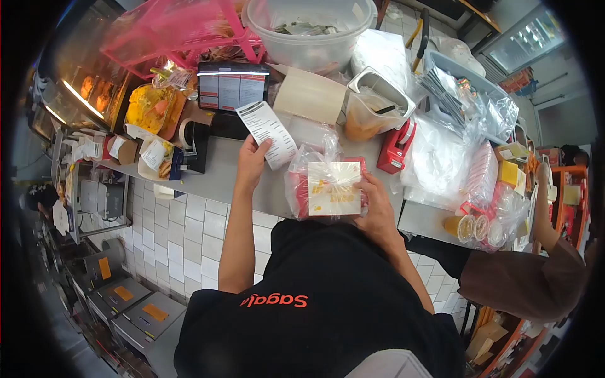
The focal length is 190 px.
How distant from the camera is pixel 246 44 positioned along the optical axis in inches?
15.28

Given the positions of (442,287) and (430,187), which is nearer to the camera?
(430,187)

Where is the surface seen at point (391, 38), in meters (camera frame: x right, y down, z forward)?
(0.315, -0.548, 0.517)

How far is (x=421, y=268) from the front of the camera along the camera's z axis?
1.367 m

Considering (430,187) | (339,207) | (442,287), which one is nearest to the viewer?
(339,207)

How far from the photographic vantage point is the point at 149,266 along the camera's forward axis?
145.4 centimetres

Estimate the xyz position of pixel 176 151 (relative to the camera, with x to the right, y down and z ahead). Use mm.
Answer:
(-411, -104, 505)

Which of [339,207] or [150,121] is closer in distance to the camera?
[339,207]

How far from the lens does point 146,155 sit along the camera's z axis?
1.461ft

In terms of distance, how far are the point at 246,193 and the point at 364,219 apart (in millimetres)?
254

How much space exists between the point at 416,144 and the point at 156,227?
2095mm

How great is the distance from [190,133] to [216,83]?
169 millimetres

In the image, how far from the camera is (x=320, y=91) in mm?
544

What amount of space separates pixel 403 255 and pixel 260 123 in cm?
43.9

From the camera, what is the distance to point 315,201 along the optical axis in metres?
0.388

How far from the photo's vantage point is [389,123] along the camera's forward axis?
397 mm

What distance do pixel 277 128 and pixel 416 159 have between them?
1.277 ft

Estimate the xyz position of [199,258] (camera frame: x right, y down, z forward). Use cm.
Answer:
(-95.3, 64.9, 142.8)

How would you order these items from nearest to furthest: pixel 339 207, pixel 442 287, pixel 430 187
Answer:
pixel 339 207, pixel 430 187, pixel 442 287

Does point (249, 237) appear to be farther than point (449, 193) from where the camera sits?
No

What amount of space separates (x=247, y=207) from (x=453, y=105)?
66.3 centimetres

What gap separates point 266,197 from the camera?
2.188 feet

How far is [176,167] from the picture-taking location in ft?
1.744
